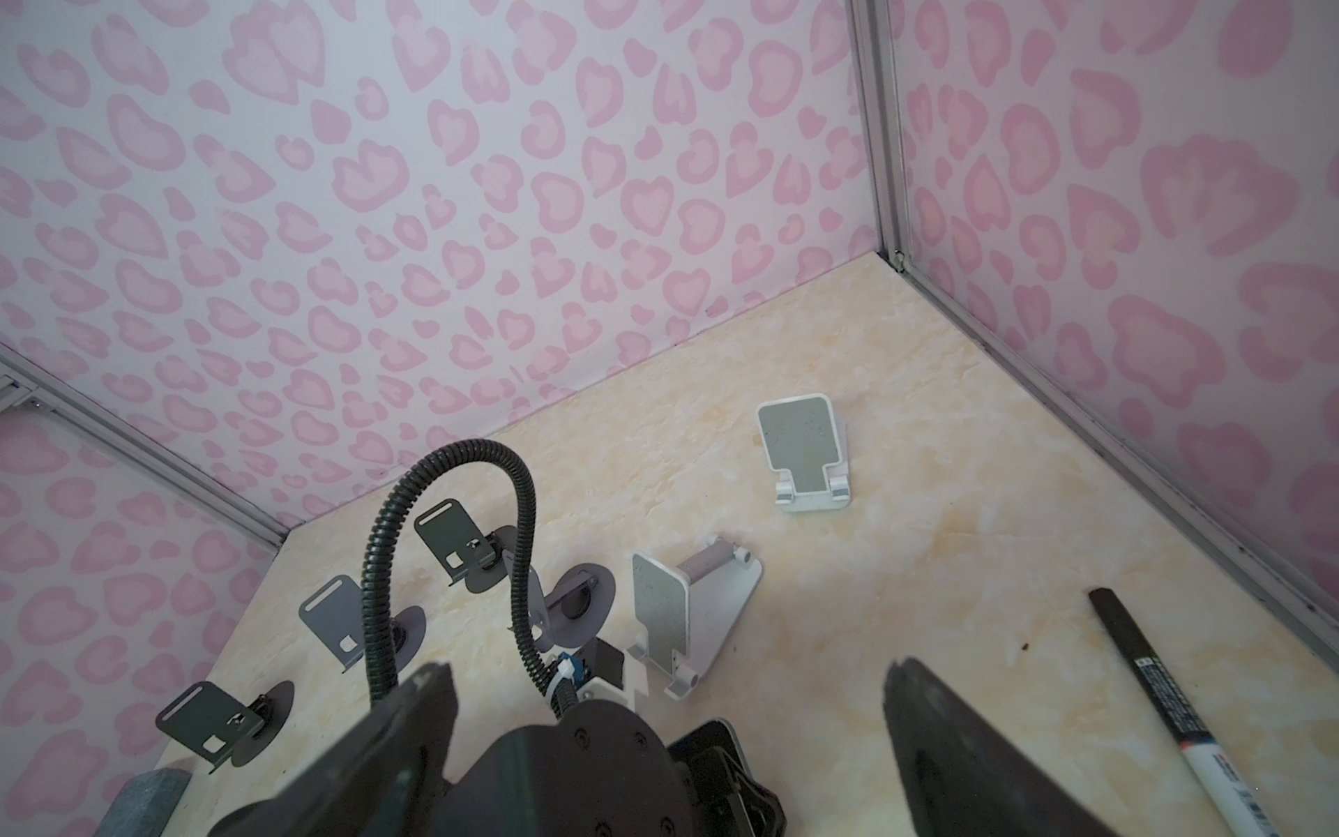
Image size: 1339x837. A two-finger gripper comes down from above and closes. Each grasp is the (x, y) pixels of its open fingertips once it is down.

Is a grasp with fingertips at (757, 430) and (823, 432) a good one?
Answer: No

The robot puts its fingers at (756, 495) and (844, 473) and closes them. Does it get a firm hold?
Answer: No

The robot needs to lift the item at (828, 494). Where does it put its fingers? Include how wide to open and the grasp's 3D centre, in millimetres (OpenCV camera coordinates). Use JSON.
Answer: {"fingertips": [[755, 444], [842, 414]], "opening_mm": 80, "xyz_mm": [119, 8, 420]}

